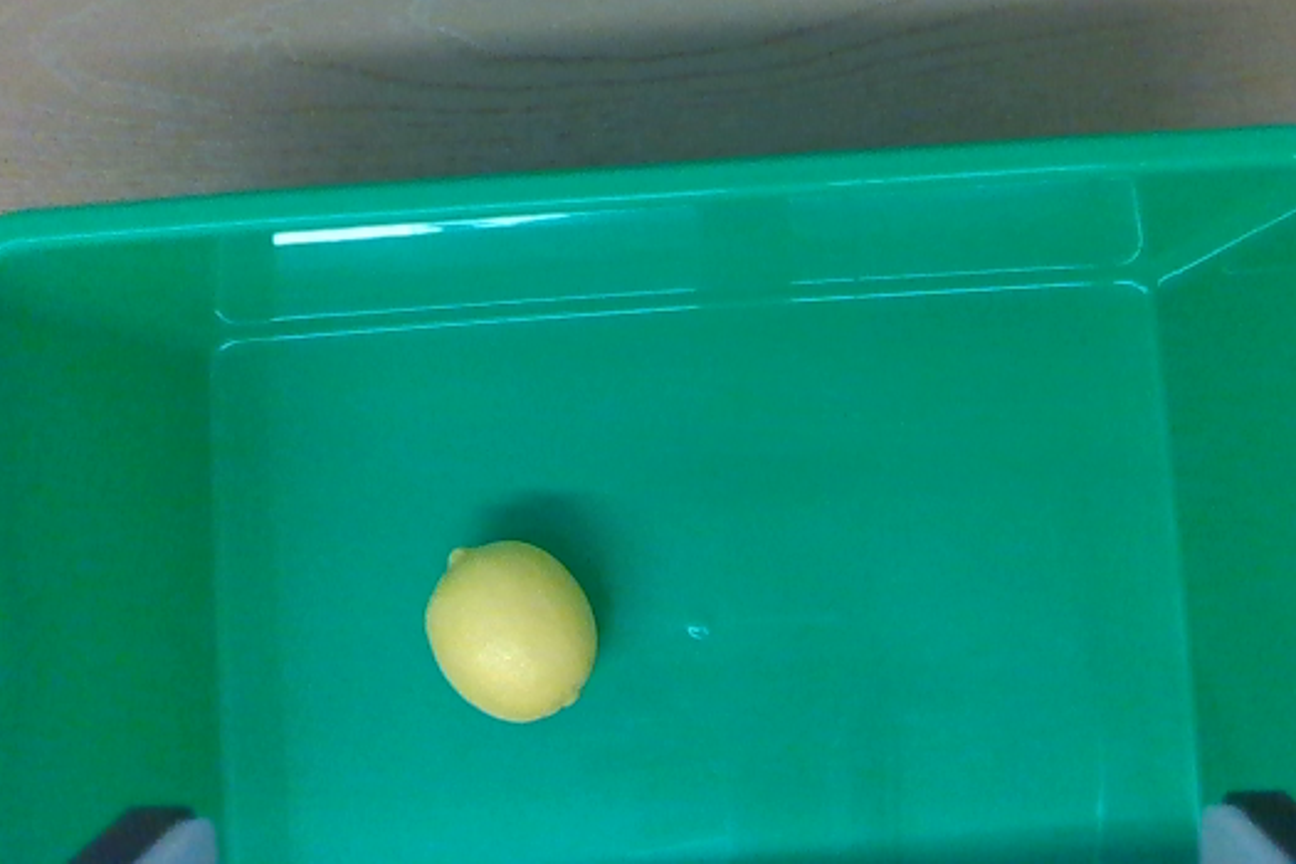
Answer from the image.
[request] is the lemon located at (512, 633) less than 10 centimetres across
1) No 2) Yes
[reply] 2)
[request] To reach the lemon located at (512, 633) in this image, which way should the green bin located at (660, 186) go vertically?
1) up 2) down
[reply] 2)
